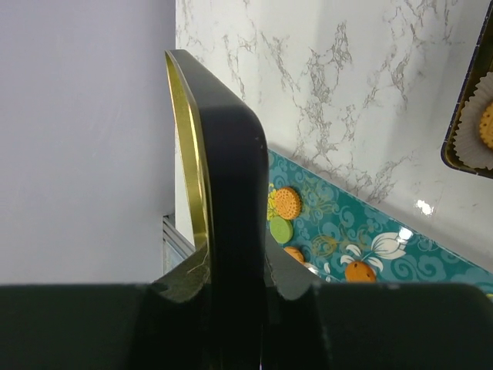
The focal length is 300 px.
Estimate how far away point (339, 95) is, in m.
0.365
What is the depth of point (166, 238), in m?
0.881
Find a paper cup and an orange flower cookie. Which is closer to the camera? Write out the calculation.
Paper cup: at (473, 152), depth ≈ 24.5 cm
Orange flower cookie: at (358, 271), depth ≈ 36.9 cm
Compare the depths: 24.5 < 36.9
Closer: paper cup
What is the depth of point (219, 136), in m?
0.071
